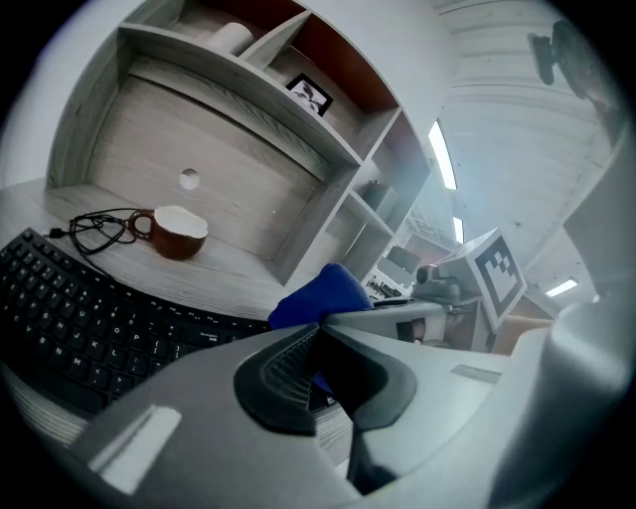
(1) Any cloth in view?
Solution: yes
